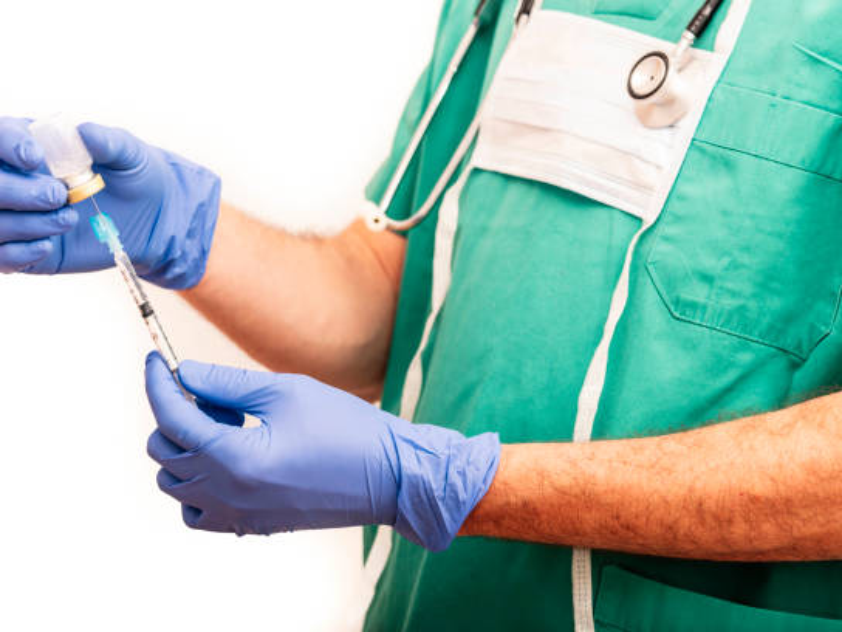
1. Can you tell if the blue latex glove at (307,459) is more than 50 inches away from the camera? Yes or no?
No
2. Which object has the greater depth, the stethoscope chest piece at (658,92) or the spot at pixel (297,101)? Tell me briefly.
The spot at pixel (297,101), by depth.
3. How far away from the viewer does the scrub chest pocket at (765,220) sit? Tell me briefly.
Roughly 32.2 inches from the viewpoint.
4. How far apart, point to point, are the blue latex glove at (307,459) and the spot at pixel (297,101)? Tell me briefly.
Somewhere around 19.3 inches.
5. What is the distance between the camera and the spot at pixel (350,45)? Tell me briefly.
Close to 47.4 inches.
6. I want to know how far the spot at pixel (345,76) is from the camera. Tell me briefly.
Estimated at 47.5 inches.
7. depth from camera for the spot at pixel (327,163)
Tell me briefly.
Depth: 47.5 inches.
